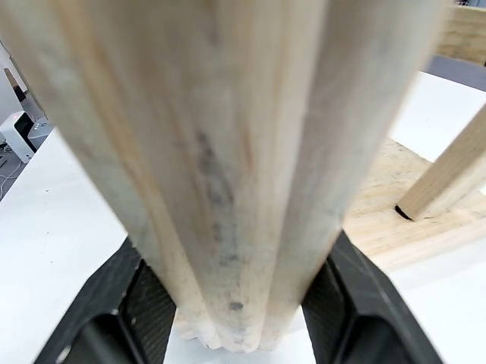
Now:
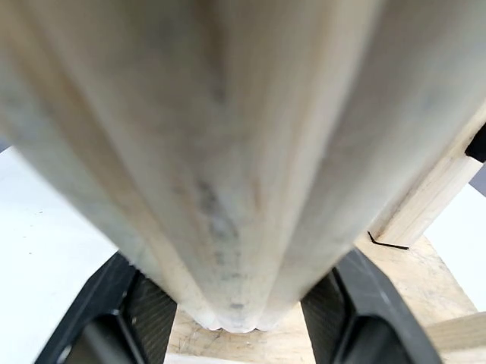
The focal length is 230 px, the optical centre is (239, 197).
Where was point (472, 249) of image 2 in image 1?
[423, 123]
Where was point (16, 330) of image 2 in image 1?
[60, 311]
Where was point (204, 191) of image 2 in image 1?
moved
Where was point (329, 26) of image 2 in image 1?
out of view
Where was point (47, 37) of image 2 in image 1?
out of view
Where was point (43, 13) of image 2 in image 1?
out of view
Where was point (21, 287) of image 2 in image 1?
[54, 284]
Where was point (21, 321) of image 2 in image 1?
[62, 304]
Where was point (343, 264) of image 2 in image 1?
on the gripper
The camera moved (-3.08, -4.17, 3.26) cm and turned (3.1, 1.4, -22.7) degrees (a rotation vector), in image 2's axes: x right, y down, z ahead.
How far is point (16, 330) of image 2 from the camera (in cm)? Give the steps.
Match in image 1: (60, 311)
Lens distortion: too large to triangulate
Depth ≈ 12.7 cm
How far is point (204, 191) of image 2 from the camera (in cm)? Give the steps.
Match in image 1: it moved, so can't triangulate
Depth ≈ 4.2 cm
